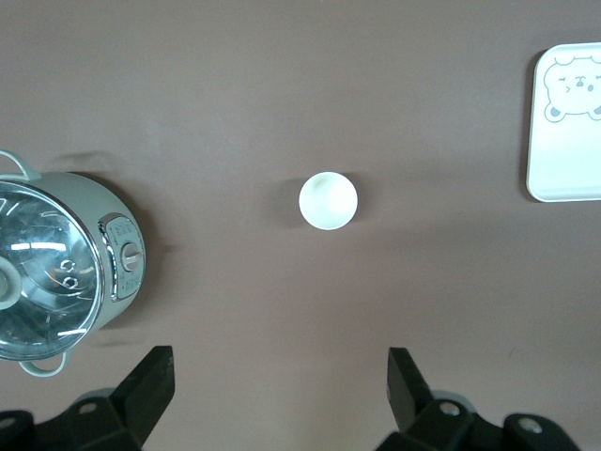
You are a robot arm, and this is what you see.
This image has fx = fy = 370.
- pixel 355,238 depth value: 58 cm.
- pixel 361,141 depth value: 55 cm.
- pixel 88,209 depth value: 47 cm.
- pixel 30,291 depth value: 52 cm.
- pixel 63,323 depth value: 51 cm.
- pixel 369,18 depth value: 51 cm.
